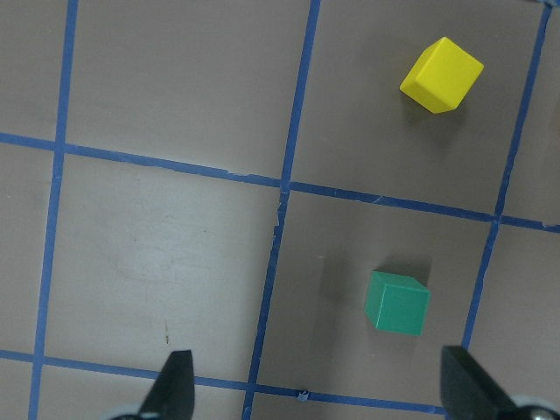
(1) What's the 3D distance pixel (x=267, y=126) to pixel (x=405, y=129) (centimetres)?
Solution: 15.1 centimetres
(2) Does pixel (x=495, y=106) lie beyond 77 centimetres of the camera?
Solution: no
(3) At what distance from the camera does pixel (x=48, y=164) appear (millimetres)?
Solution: 430 millimetres
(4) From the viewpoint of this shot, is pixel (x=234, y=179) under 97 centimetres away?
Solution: yes
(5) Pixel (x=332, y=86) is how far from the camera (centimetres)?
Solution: 43.3 centimetres
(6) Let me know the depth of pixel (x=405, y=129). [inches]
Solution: 17.5 inches
